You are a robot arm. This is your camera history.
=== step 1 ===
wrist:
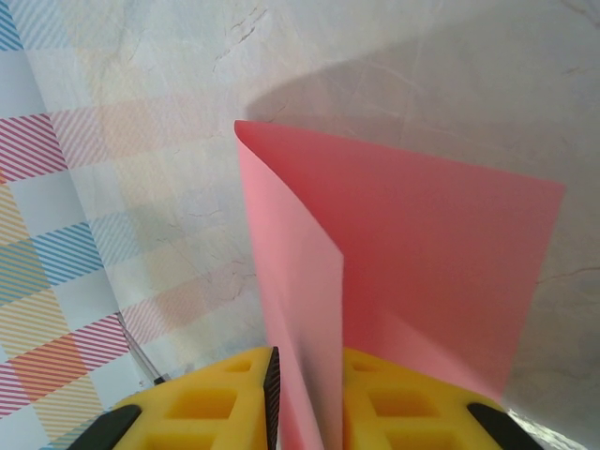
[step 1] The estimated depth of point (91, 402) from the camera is 25 inches.
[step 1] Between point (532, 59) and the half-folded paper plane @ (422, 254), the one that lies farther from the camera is the half-folded paper plane @ (422, 254).
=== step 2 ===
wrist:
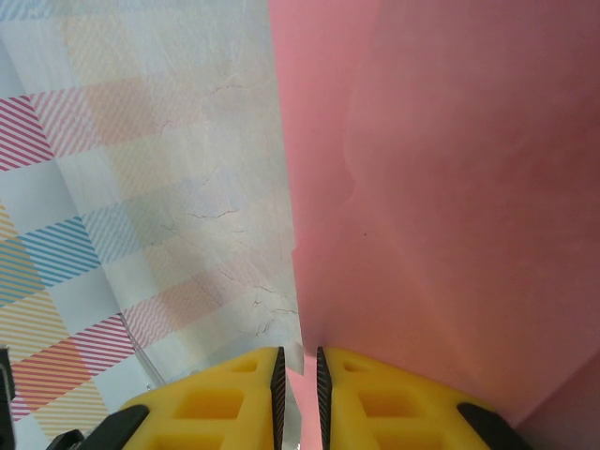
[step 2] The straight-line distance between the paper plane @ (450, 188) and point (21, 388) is 27 inches.
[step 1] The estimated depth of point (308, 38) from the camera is 4 inches.
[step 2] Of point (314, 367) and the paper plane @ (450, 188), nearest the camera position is the paper plane @ (450, 188).
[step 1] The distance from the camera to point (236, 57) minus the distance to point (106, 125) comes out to -6 inches.
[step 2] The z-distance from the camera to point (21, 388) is 21 inches.
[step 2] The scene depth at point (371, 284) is 3 inches.
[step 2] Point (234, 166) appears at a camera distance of 4 inches.
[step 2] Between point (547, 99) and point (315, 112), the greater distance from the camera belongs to point (315, 112).
